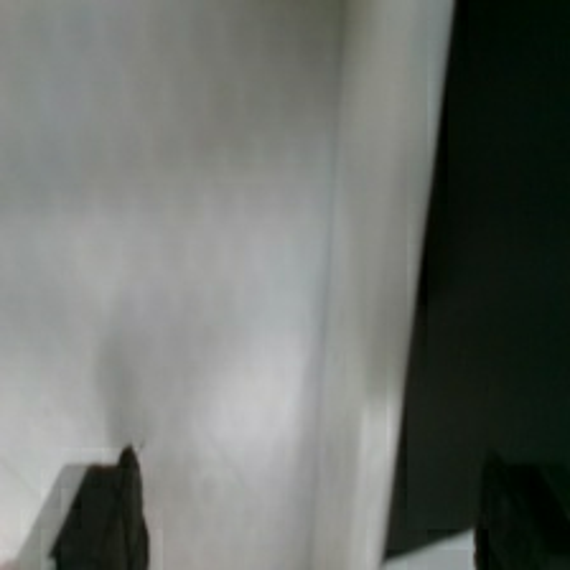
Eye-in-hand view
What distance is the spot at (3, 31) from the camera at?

0.077 m

